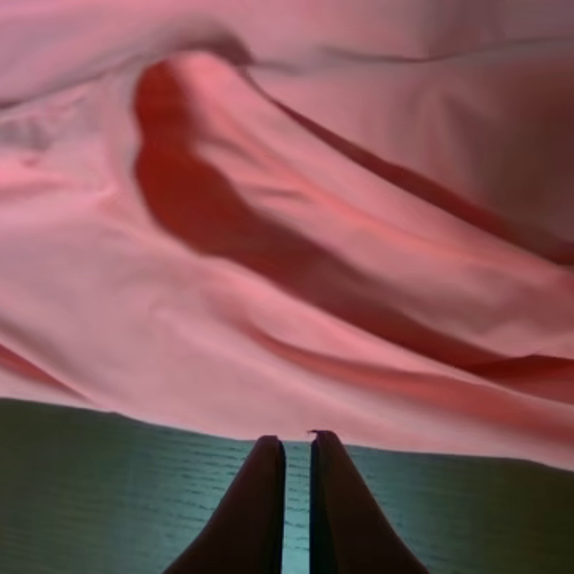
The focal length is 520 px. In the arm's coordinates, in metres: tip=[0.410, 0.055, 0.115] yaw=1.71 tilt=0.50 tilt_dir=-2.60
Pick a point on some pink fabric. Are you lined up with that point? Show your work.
Pink fabric: pixel (413, 224)
Spot straight below the gripper: (359, 378)
Error right in the image ≈ 0.022 m
Error up in the image ≈ 0.064 m
Image right, in the arm's axes = (cos(yaw), sin(yaw)) = (cos(1.71), sin(1.71)) = (-0.139, 0.990)
Image up, in the arm's axes = (-sin(yaw), cos(yaw)) = (-0.990, -0.139)
Move = error right * image right + error up * image up = 0.022 * (-0.139, 0.990) + 0.064 * (-0.990, -0.139) = (-0.066, 0.013) m
Target = tip + move = (0.410, 0.055) + (-0.066, 0.013) = (0.344, 0.068) m
Distance to move = sqrt((-0.066)^2 + 0.013^2) = 0.067 m
Lined up (within 0.02 m)? 0.067 >= 0.02, so no
